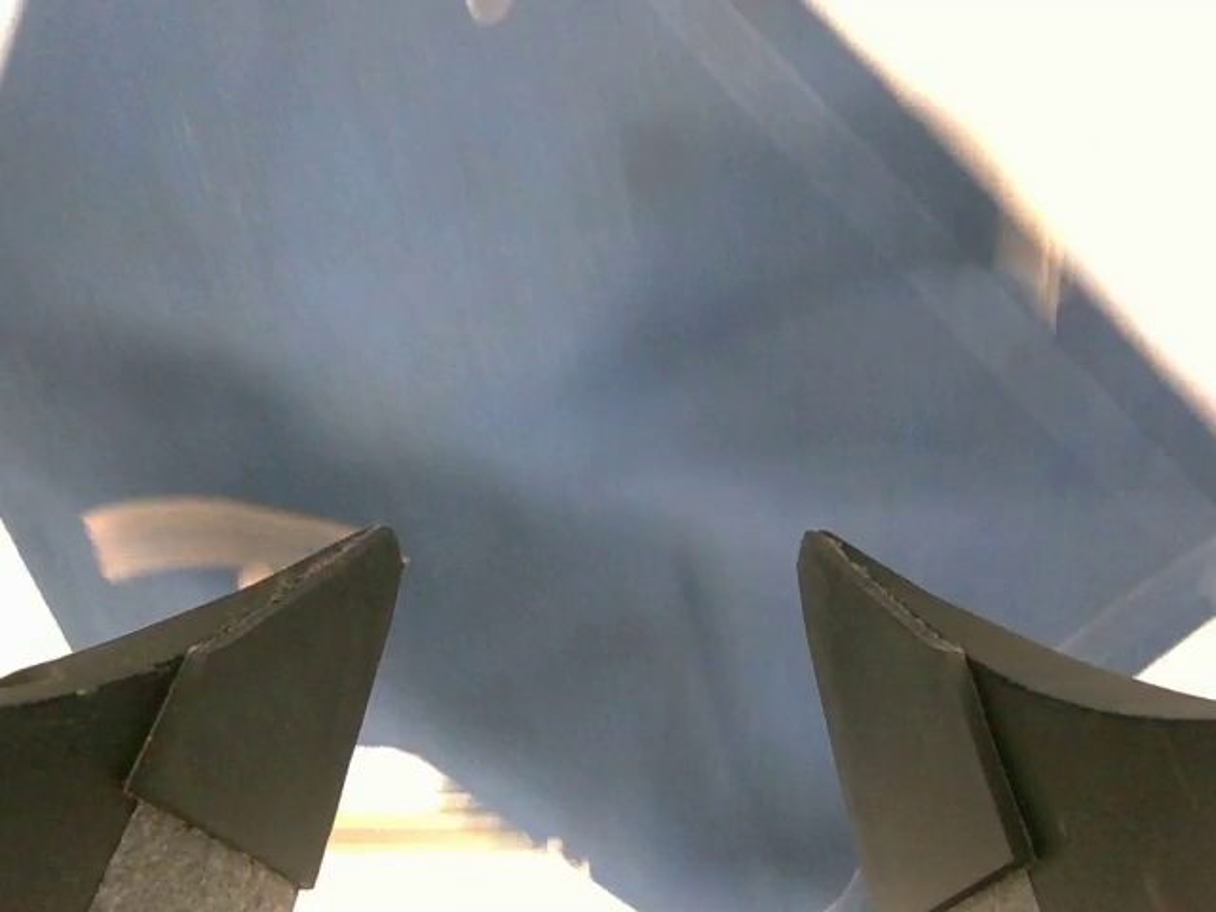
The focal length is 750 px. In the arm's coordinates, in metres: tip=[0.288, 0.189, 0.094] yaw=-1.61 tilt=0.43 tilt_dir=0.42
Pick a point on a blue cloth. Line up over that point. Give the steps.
Blue cloth: at (605, 299)
Where the gripper would land: (661, 391)
Offset right in the image ≈ -0.016 m
Offset up in the image ≈ 0.026 m
Image right, in the arm's axes = (cos(yaw), sin(yaw)) = (cos(-1.61), sin(-1.61)) = (-0.039, -0.999)
Image up, in the arm's axes = (-sin(yaw), cos(yaw)) = (0.999, -0.039)
Move = offset right × image right + offset up × image up = -0.016 × (-0.039, -0.999) + 0.026 × (0.999, -0.039) = (0.027, 0.015) m
Target = tip + move = (0.288, 0.189) + (0.027, 0.015) = (0.315, 0.204) m
Distance to move = √(0.027² + 0.015²) = 0.031 m
Lined up to begin with (within 0.02 m)? 0.031 ≥ 0.02, so no
